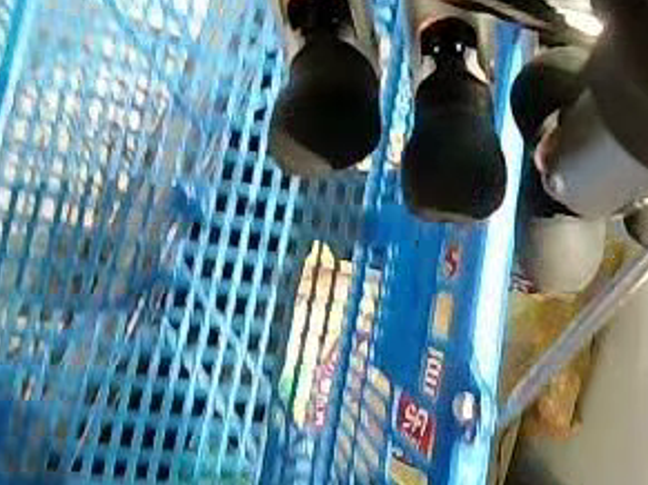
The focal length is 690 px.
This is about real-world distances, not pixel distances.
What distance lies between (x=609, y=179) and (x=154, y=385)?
372mm

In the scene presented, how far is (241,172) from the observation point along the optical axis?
1.441 feet

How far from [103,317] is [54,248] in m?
0.046

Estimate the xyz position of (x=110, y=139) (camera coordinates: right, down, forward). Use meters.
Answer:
(-0.118, -0.059, 0.424)

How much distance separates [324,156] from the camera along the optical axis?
11.6cm

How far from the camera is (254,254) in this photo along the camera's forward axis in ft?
1.431

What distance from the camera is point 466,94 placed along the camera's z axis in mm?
121

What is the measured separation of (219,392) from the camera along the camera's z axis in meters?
0.429

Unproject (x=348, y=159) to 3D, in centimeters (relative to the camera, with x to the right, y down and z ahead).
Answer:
(0.4, -1.4, 11.7)

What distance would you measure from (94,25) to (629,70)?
1.295 ft

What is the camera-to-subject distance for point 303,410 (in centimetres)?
42.4

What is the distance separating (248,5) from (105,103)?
0.100m

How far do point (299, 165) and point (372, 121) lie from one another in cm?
1.5

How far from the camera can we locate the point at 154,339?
432 millimetres

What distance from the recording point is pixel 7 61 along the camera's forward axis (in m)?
0.401

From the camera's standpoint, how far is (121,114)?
1.394ft

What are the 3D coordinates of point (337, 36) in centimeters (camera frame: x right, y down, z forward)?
(0.3, -3.6, 12.2)
